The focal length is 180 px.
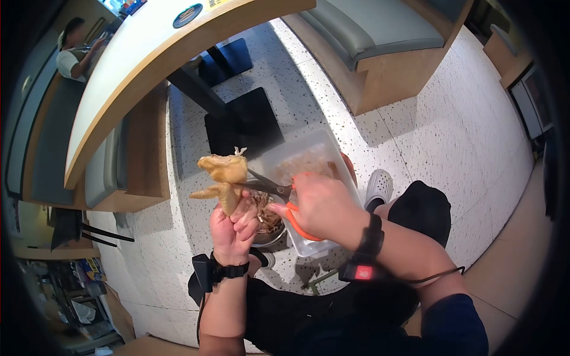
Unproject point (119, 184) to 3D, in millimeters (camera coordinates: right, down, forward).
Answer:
(-693, 43, 556)

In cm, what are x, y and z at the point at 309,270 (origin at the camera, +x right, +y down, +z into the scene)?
(13.6, 43.7, 74.1)

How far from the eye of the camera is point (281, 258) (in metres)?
0.78

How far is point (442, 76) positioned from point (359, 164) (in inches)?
34.10

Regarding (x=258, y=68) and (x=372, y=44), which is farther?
(x=258, y=68)

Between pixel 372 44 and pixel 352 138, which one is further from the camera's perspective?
pixel 352 138

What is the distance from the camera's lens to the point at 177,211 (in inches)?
36.66

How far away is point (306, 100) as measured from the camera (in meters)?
0.86

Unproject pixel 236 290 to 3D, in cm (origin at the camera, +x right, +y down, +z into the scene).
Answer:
(-8.2, 21.8, 28.9)

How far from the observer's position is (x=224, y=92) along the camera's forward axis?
99.1 cm

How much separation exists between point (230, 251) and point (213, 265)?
4.0cm

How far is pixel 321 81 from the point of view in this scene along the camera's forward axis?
0.86 meters

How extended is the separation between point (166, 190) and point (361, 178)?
3.500ft

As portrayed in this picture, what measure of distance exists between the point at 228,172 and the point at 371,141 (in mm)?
729

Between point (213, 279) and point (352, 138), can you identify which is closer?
point (213, 279)

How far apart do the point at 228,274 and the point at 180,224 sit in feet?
2.62

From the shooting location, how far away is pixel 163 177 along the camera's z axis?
0.95 metres

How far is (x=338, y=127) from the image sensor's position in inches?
32.08

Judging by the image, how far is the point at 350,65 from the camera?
438 millimetres

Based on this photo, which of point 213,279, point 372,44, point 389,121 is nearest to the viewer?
point 213,279

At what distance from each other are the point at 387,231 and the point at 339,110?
0.73 metres

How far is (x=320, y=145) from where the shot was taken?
549 millimetres

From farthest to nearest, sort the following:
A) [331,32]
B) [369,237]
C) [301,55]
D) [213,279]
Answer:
1. [301,55]
2. [331,32]
3. [213,279]
4. [369,237]
